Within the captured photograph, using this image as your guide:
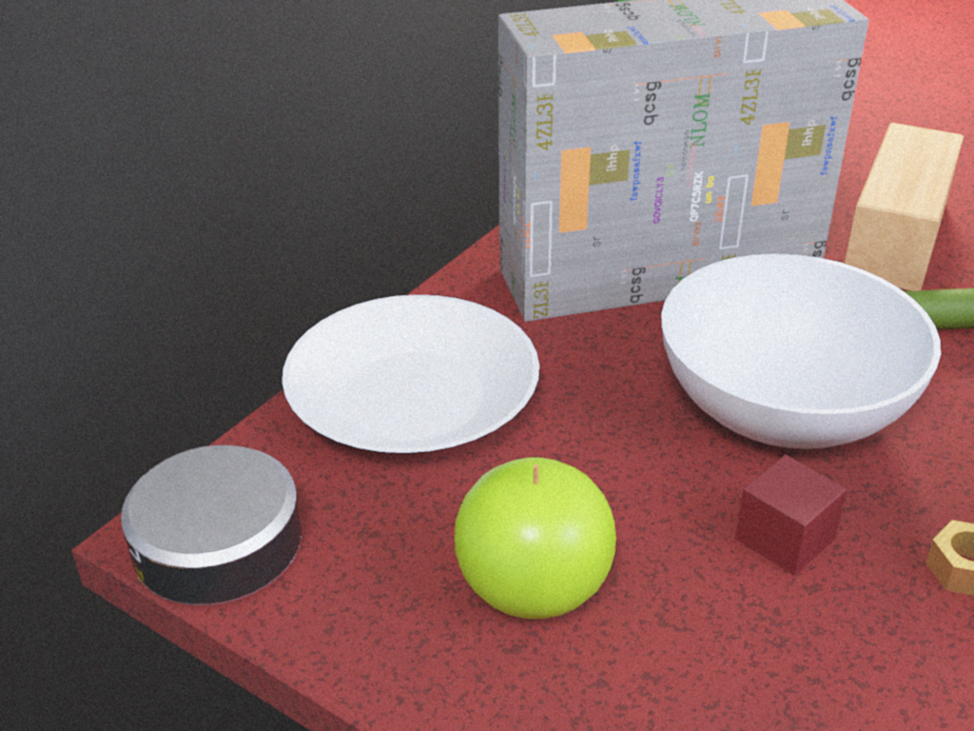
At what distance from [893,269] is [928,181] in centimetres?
6.5

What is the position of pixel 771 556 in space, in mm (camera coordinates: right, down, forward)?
(142, 95, 587)

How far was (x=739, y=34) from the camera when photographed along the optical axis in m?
0.670

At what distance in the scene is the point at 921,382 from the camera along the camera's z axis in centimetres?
61.4

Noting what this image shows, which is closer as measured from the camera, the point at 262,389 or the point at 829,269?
the point at 829,269

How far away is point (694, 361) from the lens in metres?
0.694

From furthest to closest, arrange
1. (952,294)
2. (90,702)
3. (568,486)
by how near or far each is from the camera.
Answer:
(90,702) → (952,294) → (568,486)

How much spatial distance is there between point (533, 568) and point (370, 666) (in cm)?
9.1

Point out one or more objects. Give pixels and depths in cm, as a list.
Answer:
- block [789,514]: 56.6 cm
- can [212,524]: 56.6 cm

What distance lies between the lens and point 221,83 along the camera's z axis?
0.973 m

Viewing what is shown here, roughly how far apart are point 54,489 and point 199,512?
459 millimetres

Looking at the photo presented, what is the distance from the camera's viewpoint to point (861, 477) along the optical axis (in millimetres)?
638

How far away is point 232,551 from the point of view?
21.80 inches

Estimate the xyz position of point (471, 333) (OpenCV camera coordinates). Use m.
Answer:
(-0.010, -0.020, 0.723)

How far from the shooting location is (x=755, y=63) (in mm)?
684

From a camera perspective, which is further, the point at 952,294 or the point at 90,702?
the point at 90,702

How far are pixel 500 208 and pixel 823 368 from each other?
229mm

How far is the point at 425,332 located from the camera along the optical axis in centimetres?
73.0
